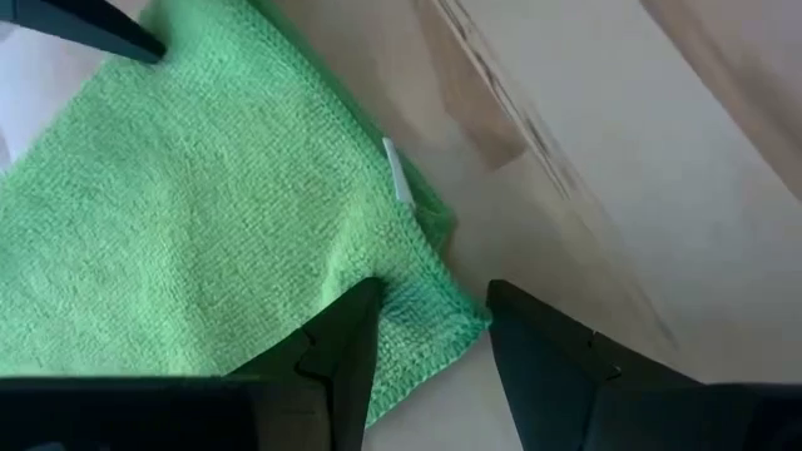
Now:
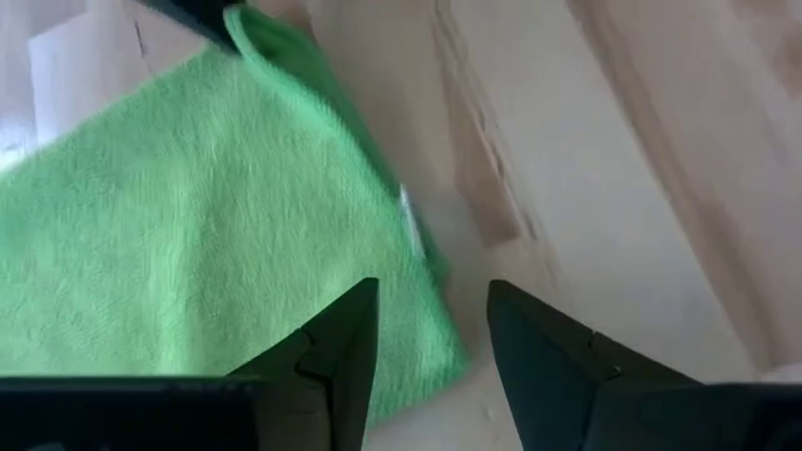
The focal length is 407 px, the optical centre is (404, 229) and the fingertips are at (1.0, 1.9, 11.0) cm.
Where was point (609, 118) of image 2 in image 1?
out of view
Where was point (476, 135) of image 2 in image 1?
[457, 45]
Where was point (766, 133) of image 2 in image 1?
out of view
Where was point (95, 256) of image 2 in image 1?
[86, 273]
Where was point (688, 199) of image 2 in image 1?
[724, 71]
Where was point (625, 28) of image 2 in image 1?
out of view
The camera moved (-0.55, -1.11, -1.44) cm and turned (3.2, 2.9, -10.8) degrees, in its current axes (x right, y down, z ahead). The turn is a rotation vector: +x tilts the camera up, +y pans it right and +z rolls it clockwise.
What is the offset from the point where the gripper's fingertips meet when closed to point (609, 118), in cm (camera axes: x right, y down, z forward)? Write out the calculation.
Match in image 1: out of view, so can't triangulate
Depth ≈ 12.1 cm
Right of the camera = (x - centre x) * depth / focal length = (609 - 404) * 12.1 / 407 = 6.1 cm
Down from the camera = (y - centre y) * depth / focal length = (118 - 229) * 12.1 / 407 = -3.3 cm
From the fingertips = (right, down, depth) - fingertips = (6.1, -3.3, 12.1) - (1.0, 1.9, 11.0) = (5.1, -5.2, 1.1) cm
If I closed now, would that point be between the fingertips? no
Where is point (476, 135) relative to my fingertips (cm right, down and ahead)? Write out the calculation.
Match in image 1: (457, 45)
Lens distortion: small
With the camera's turn undone = (457, 45) rotated by (-3.2, -2.9, 10.8) degrees = (466, 84)
Parallax in y = 84 - 135 = -51 px
Pixels from centre = 84 - 229 = -145 px
Depth = (focal length * move down - pixels from centre * move ahead) / parallax = (407 * (-1.11) - (-145) * (-1.44)) / (-51) = (-451.77 - 208.8) / (-51) = -660.57 / (-51) = 13.0 cm
Right of the camera = (x - centre x) * depth / focal length = (476 - 404) * 13.0 / 407 = 2.3 cm
Down from the camera = (y - centre y) * depth / focal length = (135 - 229) * 13.0 / 407 = -3.0 cm
From the fingertips = (right, down, depth) - fingertips = (2.3, -3.0, 13.0) - (1.0, 1.9, 11.0) = (1.3, -4.9, 2.0) cm
If I closed now, would that point be between the fingertips? no
